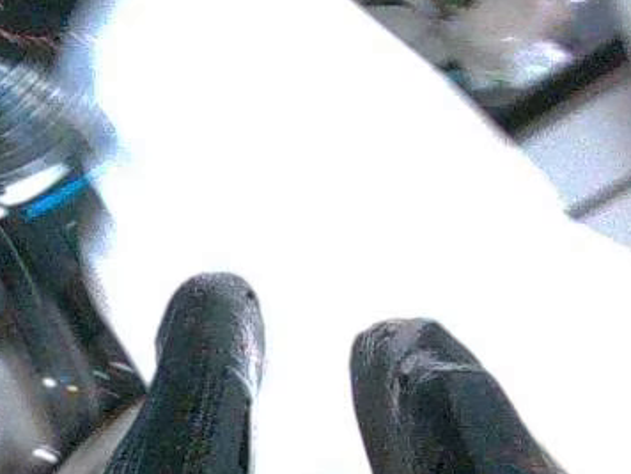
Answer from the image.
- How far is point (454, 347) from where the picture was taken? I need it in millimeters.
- 85 millimeters
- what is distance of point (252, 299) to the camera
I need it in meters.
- 0.098 meters
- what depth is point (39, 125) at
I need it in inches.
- 28.8 inches
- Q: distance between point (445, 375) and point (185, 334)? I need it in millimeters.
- 30 millimeters
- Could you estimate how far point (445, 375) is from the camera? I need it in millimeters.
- 76 millimeters
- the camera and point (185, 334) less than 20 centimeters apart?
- yes
